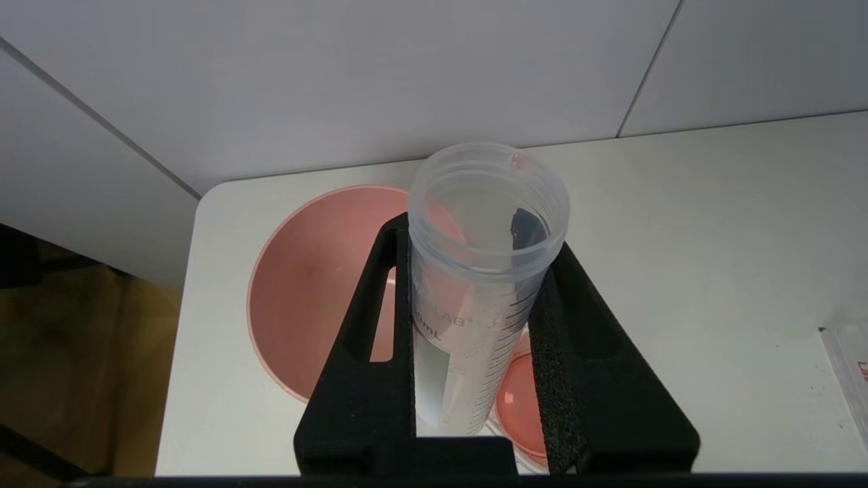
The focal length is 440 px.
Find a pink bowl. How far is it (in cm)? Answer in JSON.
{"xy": [317, 246], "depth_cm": 33.2}
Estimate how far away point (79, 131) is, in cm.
33.9
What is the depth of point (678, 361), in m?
0.315
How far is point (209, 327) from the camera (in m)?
0.363
